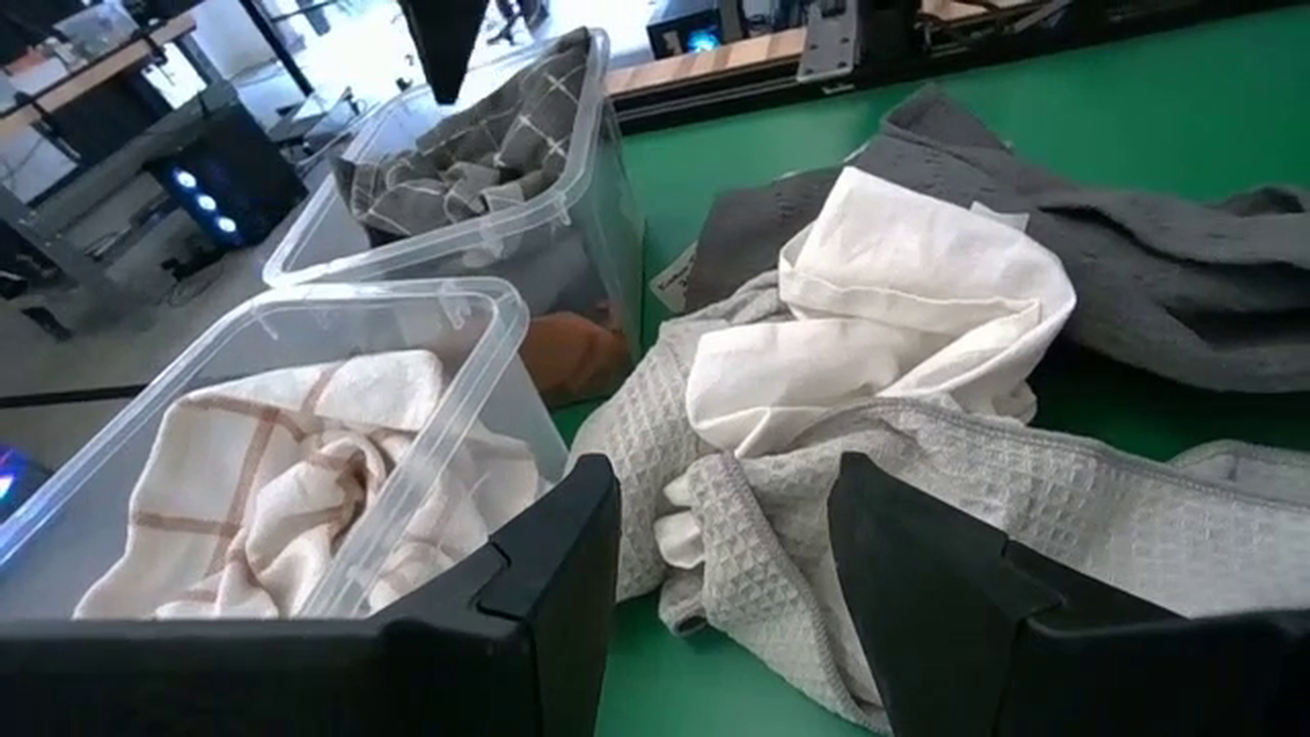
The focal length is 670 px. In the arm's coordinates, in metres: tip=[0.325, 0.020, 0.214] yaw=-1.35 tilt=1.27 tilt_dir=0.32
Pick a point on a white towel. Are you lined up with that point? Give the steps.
White towel: pixel (279, 449)
Going straight down, the gripper lands: below the image
Gap right in the image ≈ -0.213 m
Gap up in the image ≈ 0.138 m
Image right, in the arm's axes = (cos(yaw), sin(yaw)) = (cos(-1.35), sin(-1.35)) = (0.219, -0.976)
Image up, in the arm's axes = (-sin(yaw), cos(yaw)) = (0.976, 0.219)
Move = gap right × image right + gap up × image up = -0.213 × (0.219, -0.976) + 0.138 × (0.976, 0.219) = (0.088, 0.238) m
New position = tip + move = (0.325, 0.020) + (0.088, 0.238) = (0.413, 0.258) m
Length of the move = √(0.088² + 0.238²) = 0.254 m
Lined up (within 0.02 m)? 0.254 ≥ 0.02, so no
